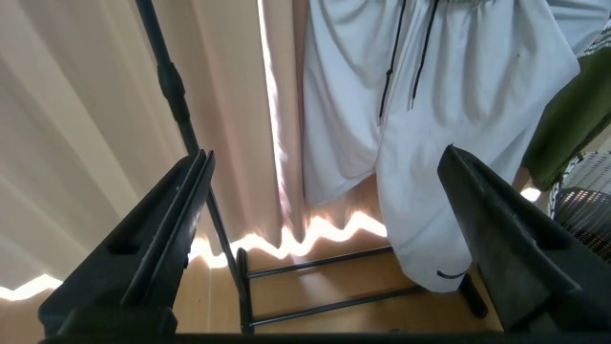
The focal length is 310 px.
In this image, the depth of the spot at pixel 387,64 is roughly 49.3cm.
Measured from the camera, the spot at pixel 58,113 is 63.4cm away.
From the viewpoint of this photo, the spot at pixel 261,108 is 67.7cm away.
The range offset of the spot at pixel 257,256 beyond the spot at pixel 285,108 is 42.2cm.
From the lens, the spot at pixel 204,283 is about 103.1cm away.
